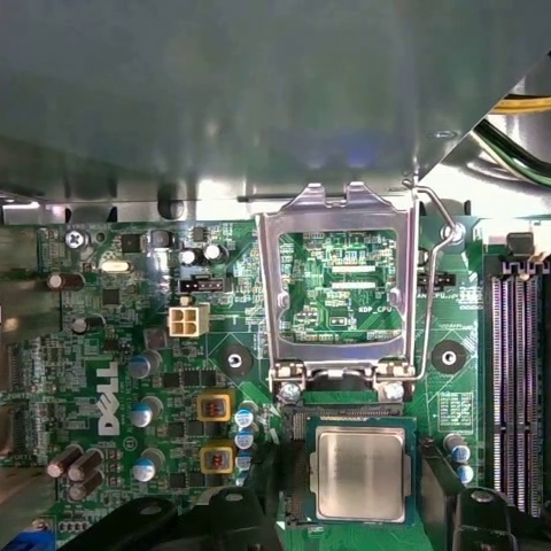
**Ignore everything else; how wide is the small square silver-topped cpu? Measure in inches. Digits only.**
1.3

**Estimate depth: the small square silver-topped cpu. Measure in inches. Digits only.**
6.0

